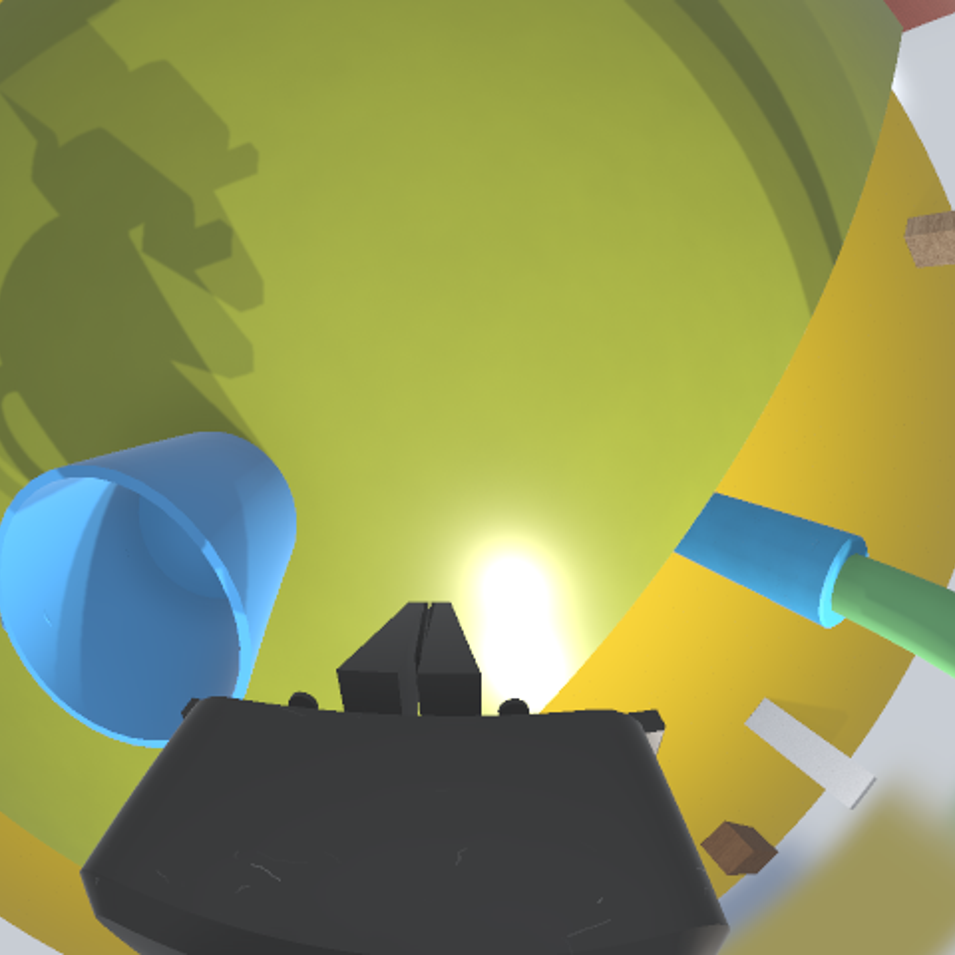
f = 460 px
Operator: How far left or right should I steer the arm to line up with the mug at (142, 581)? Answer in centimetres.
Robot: Left: 13.8 cm.
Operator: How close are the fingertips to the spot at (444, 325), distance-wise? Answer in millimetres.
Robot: About 142 mm.
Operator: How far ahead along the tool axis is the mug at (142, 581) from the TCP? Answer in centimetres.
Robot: About 4.7 cm.
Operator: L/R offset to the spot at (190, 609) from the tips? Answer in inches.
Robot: Left: 4.7 in.
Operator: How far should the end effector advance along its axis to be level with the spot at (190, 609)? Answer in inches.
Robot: About 2.2 in.
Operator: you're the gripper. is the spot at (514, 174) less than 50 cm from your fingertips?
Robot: Yes.
